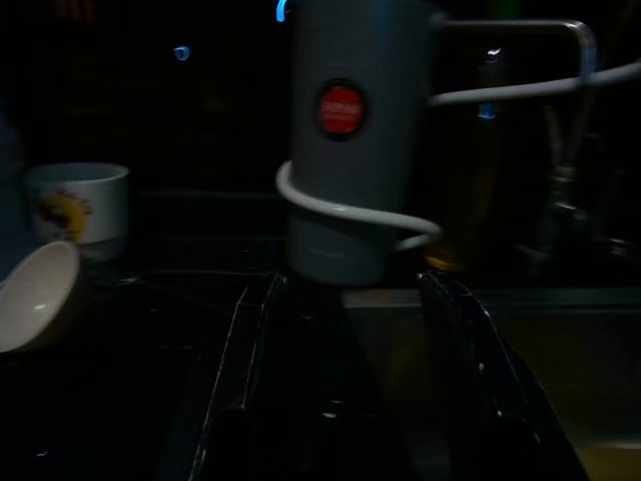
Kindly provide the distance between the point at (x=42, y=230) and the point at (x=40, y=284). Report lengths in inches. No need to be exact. Approximately 4 in.
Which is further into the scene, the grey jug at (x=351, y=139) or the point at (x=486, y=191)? The point at (x=486, y=191).
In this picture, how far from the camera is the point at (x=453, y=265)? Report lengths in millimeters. Approximately 441 mm.
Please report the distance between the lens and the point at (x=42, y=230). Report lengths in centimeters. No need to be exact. Approximately 35 cm.
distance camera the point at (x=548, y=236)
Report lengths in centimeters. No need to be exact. Approximately 46 cm.
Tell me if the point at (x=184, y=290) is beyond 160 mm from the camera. Yes.
